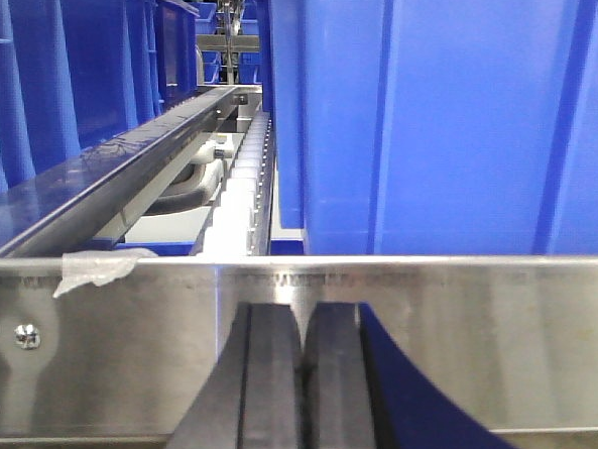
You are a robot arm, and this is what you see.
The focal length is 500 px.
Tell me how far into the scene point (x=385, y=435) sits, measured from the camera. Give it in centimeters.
approximately 7.4 centimeters
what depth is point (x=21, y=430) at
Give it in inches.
approximately 7.4 inches
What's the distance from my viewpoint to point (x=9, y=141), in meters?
approximately 0.288 meters
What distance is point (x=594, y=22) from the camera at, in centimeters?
approximately 17.8 centimeters
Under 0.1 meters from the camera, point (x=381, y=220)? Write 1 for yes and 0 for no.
0
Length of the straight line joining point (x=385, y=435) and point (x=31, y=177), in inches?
approximately 11.5 inches
